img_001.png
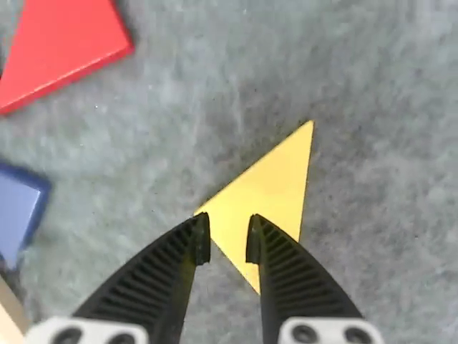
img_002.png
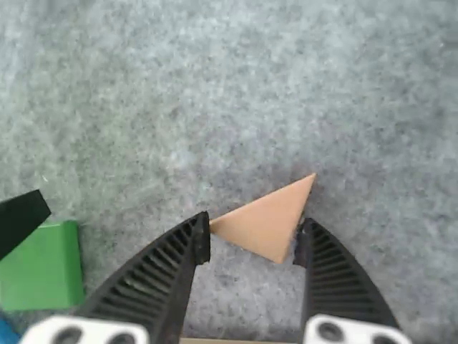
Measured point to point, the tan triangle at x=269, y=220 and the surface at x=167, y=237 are 4 cm apart.
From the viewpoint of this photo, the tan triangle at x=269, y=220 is 12 cm away.
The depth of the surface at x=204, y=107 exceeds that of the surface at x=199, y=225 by 2 cm.
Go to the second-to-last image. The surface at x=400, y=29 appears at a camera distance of 15 cm.
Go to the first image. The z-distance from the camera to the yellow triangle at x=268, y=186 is 15 cm.
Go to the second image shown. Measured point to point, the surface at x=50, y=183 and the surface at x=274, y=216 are 10 cm apart.
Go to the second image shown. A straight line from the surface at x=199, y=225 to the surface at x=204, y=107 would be 5 cm long.
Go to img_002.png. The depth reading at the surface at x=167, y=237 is 11 cm.
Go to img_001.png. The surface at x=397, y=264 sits 16 cm from the camera.
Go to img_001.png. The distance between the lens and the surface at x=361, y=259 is 16 cm.
